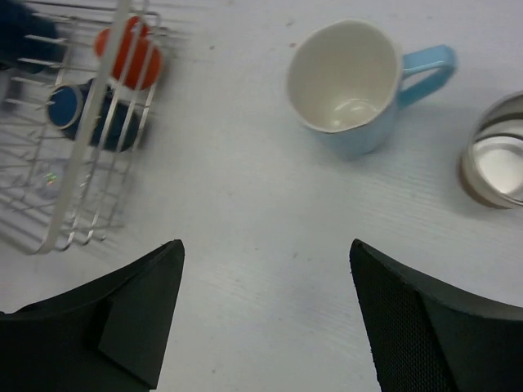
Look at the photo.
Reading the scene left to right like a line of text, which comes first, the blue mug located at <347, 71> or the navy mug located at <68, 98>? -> the navy mug
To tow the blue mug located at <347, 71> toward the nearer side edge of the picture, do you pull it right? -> yes
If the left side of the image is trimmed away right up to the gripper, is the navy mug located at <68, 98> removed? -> yes
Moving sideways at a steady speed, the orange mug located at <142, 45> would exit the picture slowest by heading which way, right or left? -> right
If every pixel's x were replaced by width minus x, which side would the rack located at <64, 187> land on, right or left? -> right
